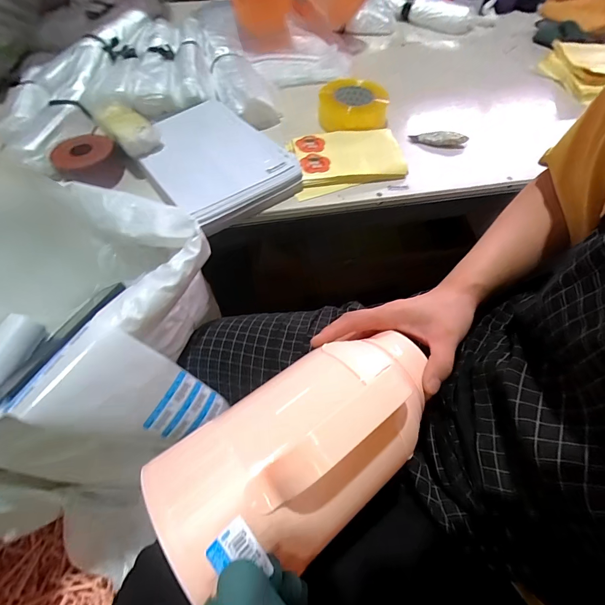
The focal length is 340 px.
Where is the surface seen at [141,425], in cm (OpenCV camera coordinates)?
(-17.6, 13.4, 36.9)

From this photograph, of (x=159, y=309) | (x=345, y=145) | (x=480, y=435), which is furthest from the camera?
(x=345, y=145)

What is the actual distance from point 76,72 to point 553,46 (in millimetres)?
1120

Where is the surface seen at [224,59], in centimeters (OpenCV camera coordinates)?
(-17.4, -54.0, 75.0)

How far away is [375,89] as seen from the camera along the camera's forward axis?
70.3 centimetres

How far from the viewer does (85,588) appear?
714 mm

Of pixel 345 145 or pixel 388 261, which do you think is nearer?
pixel 345 145

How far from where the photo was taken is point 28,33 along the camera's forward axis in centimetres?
86.0

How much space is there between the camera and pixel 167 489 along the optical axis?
0.219 meters

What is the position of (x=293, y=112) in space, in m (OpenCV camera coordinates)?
(-0.020, -0.411, 0.728)

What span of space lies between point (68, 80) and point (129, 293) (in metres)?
0.616

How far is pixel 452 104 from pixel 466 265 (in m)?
0.674

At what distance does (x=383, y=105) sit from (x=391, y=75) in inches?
11.72

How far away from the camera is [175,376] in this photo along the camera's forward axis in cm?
39.0

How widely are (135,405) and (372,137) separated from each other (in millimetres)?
608

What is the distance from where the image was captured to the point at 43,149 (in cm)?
58.1

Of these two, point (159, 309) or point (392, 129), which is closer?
point (159, 309)

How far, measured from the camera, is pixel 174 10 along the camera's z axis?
109.1 centimetres

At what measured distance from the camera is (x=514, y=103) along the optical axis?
816mm

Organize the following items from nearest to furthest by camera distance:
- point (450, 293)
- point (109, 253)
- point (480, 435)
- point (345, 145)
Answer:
point (480, 435)
point (450, 293)
point (109, 253)
point (345, 145)

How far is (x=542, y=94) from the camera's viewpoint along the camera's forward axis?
80.7 centimetres

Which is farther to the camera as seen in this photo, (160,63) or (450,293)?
(160,63)

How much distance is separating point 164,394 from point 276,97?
63.9cm
